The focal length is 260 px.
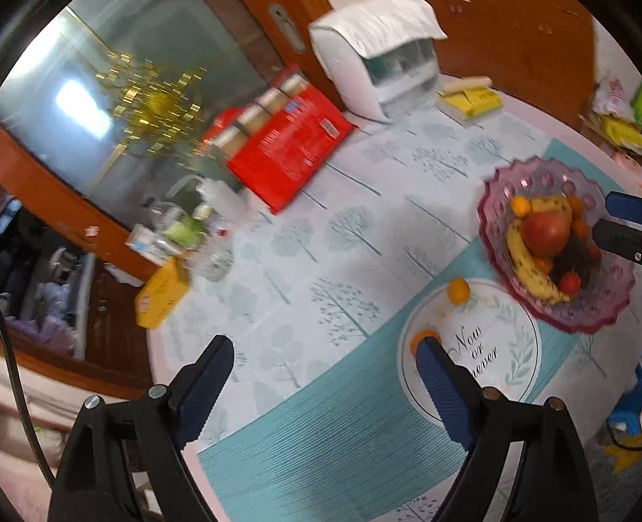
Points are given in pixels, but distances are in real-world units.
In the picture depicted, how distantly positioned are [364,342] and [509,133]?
522 mm

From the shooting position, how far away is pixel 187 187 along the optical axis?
0.522 metres

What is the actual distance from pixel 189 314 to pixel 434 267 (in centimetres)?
50.8

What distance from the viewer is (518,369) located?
0.234m

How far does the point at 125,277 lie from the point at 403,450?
1.929 meters

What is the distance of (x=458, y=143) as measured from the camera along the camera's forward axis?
434 mm

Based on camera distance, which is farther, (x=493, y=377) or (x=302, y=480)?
(x=302, y=480)

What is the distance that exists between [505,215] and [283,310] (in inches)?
15.14

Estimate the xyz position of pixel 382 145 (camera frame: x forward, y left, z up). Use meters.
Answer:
(0.514, -0.133, 0.254)

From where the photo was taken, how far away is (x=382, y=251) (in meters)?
0.399

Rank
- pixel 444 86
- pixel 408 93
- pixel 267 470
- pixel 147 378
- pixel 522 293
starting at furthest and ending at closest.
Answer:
pixel 147 378
pixel 408 93
pixel 444 86
pixel 267 470
pixel 522 293

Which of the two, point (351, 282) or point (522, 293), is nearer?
point (522, 293)

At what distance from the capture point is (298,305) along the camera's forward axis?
0.415 m

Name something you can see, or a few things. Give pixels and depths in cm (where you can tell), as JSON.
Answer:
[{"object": "spotted banana", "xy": [527, 265], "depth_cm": 23.6}, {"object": "pink scalloped fruit bowl", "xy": [512, 184], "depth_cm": 30.0}, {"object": "red apple", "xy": [545, 234]}]

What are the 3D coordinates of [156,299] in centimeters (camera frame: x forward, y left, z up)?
(53.1, 40.2, -9.0)

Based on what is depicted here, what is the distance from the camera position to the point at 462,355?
0.912ft

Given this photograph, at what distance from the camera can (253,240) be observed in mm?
537

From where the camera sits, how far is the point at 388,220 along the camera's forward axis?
1.379 feet
